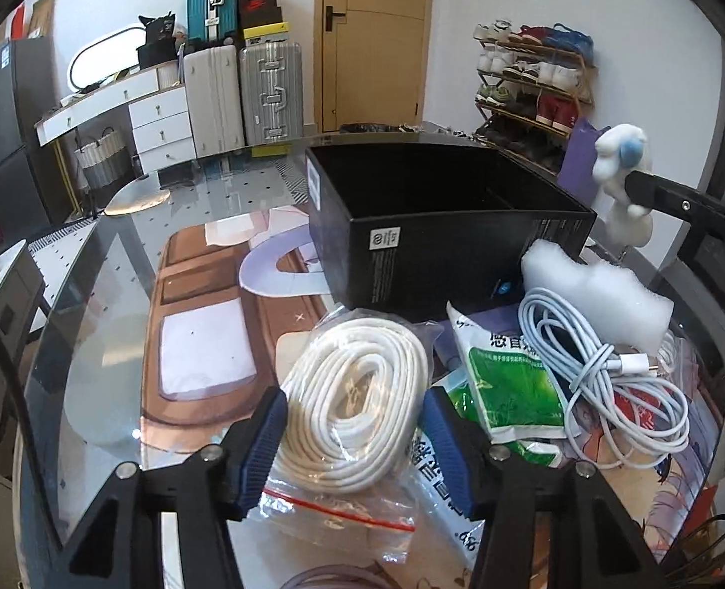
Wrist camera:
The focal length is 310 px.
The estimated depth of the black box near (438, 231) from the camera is 13 centimetres.
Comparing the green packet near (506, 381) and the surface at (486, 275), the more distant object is the surface at (486, 275).
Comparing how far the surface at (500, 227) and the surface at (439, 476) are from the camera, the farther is the surface at (500, 227).
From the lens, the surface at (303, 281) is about 20 centimetres away.
